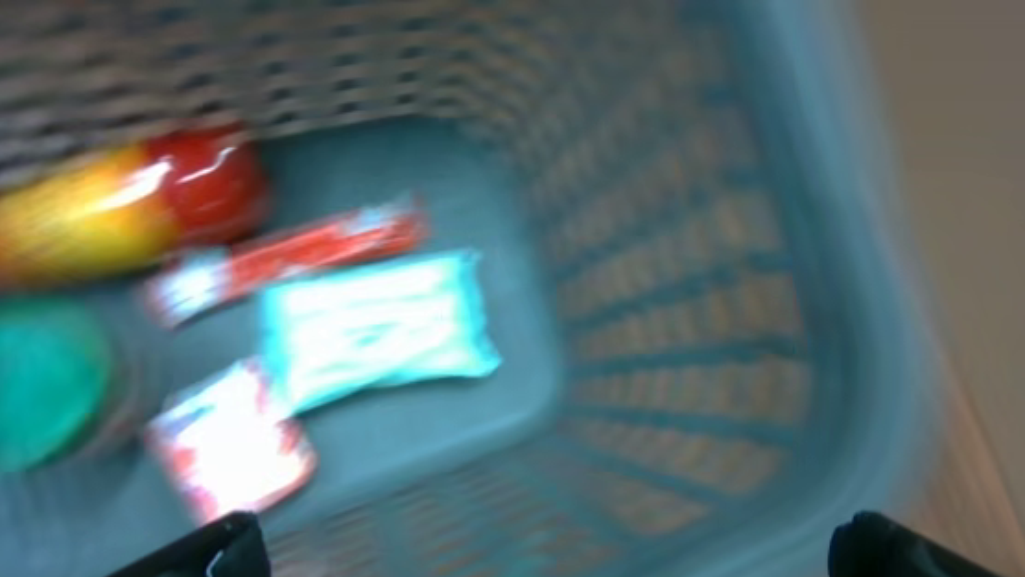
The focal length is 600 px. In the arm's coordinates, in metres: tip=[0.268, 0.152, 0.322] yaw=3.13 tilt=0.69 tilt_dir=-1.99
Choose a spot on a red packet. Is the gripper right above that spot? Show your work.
Red packet: pixel (227, 441)
Where the gripper would land: (404, 459)
Error right in the picture: about -0.098 m
Error up in the picture: about 0.011 m
Picture right, in the arm's axes = (cos(yaw), sin(yaw)) = (cos(3.13), sin(3.13)) = (-1.000, 0.012)
Picture up, in the arm's axes = (-sin(yaw), cos(yaw)) = (-0.012, -1.000)
Move = error right * picture right + error up * picture up = -0.098 * (-1.000, 0.012) + 0.011 * (-0.012, -1.000) = (0.098, -0.012) m
New position = tip + move = (0.268, 0.152) + (0.098, -0.012) = (0.366, 0.140) m
Distance to move = sqrt(0.098^2 + (-0.012)^2) = 0.099 m
Lined up (within 0.02 m)? 0.099 >= 0.02, so no
